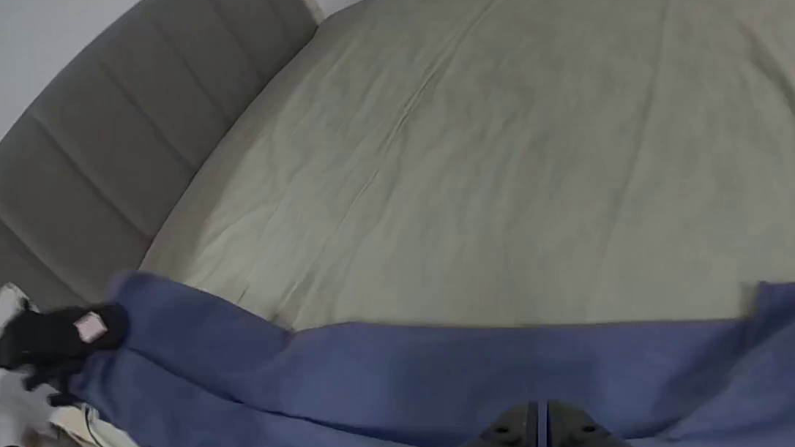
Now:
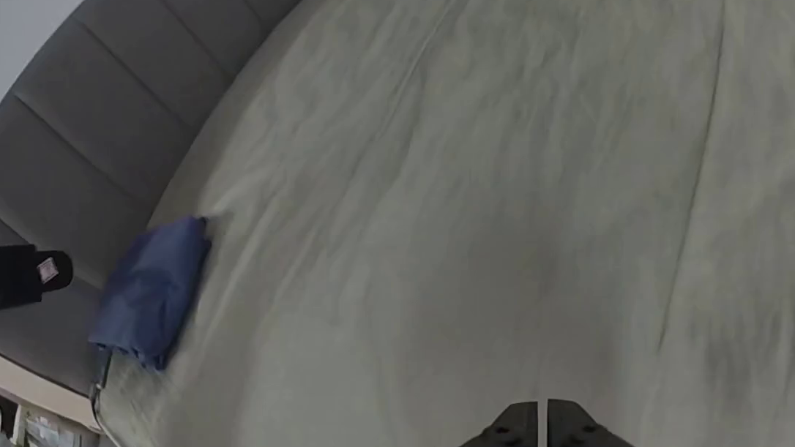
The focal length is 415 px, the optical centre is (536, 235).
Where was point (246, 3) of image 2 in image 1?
[247, 54]
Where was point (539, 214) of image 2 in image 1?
[489, 251]
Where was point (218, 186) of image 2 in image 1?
[219, 222]
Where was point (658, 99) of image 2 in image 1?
[590, 158]
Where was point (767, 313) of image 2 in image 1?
[662, 323]
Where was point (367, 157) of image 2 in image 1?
[355, 203]
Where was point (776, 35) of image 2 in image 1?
[696, 99]
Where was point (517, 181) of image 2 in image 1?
[474, 224]
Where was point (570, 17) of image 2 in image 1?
[528, 88]
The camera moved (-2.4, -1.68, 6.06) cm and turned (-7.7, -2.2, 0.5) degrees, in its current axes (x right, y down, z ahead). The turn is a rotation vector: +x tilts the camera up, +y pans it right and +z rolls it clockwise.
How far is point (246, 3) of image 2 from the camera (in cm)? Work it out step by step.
Match in image 1: (247, 54)
Lens distortion: too large to triangulate
Depth by eye ≈ 66.0 cm
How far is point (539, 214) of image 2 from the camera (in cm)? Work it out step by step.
Match in image 1: (489, 251)
Lens distortion: small
With the camera's turn undone = (489, 251) rotated by (7.7, 2.2, -0.5) degrees = (505, 195)
Parallax in x = 505 − 539 = -34 px
Pixels from centre = 505 − 536 = -31 px
Depth = (focal length × move right − pixels from centre × move ahead) ÷ parallax = (415 × (-2.4) − (-31) × 6.06) ÷ (-34) = (-996 − (-187.86)) ÷ (-34) = -808.14 ÷ (-34) = 23.8 cm
